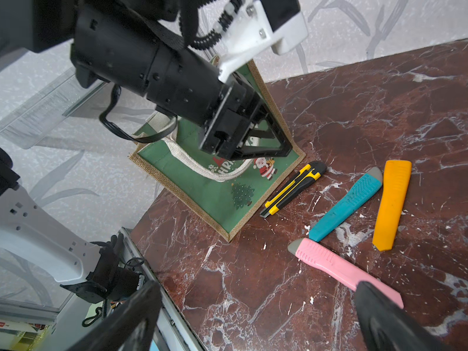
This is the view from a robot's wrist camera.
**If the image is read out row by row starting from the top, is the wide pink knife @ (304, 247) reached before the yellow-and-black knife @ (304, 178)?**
No.

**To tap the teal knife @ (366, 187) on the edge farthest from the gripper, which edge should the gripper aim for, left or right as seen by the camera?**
Right.

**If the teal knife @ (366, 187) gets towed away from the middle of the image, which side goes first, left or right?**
Right.

